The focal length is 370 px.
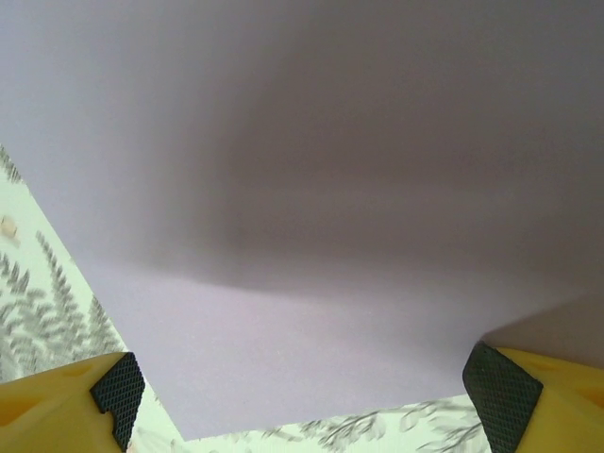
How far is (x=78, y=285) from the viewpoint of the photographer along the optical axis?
137 mm

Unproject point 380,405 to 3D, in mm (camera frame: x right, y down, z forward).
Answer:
(22, 52, 106)

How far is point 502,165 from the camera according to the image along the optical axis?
7.6cm

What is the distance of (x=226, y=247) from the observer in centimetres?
10.8

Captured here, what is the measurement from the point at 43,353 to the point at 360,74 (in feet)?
0.57

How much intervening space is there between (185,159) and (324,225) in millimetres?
44

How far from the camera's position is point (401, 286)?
0.302ft

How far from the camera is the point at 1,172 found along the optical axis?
0.436 ft

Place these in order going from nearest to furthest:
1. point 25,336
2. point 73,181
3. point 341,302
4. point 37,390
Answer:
point 37,390
point 341,302
point 73,181
point 25,336

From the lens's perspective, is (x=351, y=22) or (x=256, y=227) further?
(x=256, y=227)

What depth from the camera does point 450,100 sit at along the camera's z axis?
0.08 m

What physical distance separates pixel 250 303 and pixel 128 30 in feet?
0.27

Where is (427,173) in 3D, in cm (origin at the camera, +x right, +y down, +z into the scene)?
(2.7, -1.2, 8.2)

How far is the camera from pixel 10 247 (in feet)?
0.48

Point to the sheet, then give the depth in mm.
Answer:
(311, 217), 95 mm

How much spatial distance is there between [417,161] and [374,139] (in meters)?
0.01

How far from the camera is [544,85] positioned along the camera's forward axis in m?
0.07

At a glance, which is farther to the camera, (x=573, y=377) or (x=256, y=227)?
(x=256, y=227)
